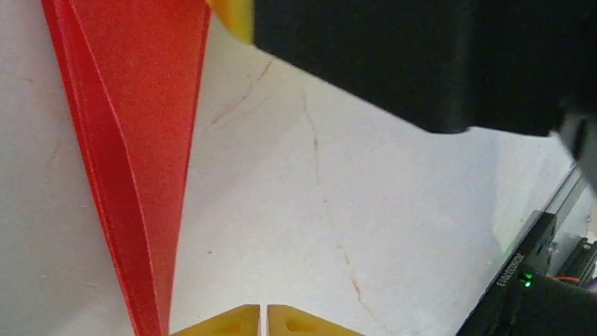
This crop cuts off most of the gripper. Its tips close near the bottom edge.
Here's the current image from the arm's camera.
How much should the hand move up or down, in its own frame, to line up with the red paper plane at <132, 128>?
up: 4.0 centimetres
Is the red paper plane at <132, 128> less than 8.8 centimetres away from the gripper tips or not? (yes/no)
yes
